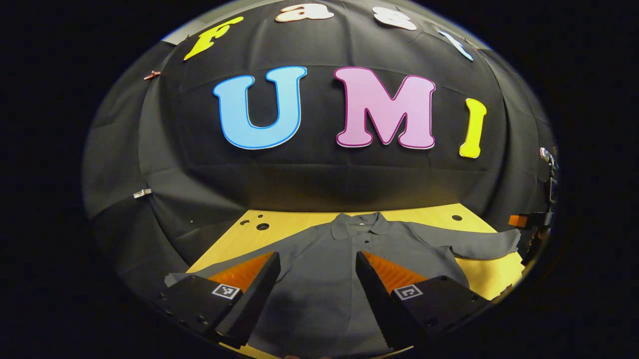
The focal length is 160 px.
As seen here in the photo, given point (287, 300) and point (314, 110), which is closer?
point (287, 300)

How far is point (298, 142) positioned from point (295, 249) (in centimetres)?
37.6

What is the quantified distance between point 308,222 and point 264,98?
1.728 ft

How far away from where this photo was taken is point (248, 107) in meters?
0.43

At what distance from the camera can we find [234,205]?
0.67 m

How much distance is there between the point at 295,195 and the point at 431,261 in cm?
53.7

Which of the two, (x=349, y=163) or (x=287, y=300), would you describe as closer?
(x=287, y=300)

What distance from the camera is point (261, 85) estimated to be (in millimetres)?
403

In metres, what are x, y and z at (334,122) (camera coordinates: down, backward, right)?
(-0.214, -0.456, 0.045)

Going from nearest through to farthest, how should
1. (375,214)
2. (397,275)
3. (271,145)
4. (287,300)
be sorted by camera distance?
(397,275) < (287,300) < (271,145) < (375,214)

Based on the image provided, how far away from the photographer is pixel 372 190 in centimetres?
58.7

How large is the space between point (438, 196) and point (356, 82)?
633 mm

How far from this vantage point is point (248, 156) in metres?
0.53

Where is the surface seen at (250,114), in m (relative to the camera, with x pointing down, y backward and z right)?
(-0.257, -0.445, -0.226)

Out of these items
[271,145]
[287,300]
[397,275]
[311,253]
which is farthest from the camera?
[271,145]

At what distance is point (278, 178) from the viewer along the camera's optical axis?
1.889 ft

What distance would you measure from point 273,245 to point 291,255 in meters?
0.07

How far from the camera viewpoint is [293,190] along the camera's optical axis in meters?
0.60

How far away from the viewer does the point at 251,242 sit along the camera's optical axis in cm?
46.1

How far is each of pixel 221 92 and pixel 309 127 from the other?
0.37 metres

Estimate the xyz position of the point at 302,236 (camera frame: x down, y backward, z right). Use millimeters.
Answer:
(198, -500, -56)

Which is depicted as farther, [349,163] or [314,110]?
[349,163]

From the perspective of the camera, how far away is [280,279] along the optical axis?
0.31 m
